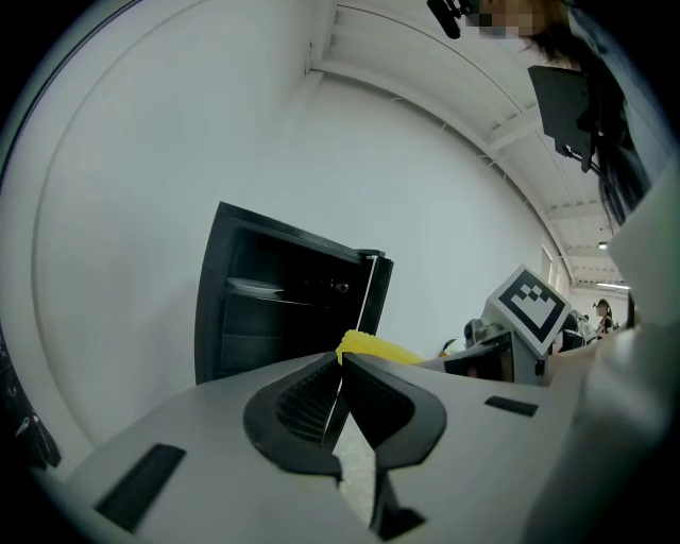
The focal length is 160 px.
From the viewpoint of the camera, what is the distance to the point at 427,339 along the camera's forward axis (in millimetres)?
1191

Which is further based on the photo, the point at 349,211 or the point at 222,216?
the point at 349,211

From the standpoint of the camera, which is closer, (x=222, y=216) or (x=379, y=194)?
(x=222, y=216)

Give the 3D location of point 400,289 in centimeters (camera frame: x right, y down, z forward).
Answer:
(42.7, 12.9, 111.2)

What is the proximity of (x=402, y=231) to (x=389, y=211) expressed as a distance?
166 mm

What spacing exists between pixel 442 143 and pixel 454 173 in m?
0.340

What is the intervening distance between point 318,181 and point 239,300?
2.783 ft

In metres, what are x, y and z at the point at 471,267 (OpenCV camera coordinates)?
(1.246, -0.043, 1.288)

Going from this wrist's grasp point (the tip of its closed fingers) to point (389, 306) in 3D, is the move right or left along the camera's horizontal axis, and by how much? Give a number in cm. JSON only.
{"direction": "right", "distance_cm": 33.7}

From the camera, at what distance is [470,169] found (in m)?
1.275

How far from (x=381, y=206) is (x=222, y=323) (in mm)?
1118

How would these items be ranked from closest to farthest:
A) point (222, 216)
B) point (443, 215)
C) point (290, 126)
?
point (222, 216) → point (290, 126) → point (443, 215)

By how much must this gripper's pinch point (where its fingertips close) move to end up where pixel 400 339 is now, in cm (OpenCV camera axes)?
(44.3, 46.4, 101.8)

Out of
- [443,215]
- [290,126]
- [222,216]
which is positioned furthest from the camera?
[443,215]

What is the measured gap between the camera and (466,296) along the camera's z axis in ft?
4.222

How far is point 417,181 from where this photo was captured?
1122 mm

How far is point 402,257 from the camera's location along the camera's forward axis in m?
1.107

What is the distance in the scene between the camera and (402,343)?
113.5 centimetres

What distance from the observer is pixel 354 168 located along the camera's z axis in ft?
3.305

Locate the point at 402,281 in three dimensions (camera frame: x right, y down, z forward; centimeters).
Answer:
(44.3, 6.7, 111.3)

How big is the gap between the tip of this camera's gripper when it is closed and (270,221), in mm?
263

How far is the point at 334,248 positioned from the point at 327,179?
0.823 meters

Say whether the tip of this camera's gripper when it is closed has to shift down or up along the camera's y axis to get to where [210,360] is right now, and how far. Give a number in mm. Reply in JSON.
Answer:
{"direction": "down", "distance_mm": 116}

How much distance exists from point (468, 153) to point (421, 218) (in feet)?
4.024

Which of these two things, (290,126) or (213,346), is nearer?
(213,346)

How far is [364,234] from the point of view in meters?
1.040

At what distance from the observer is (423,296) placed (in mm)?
1163
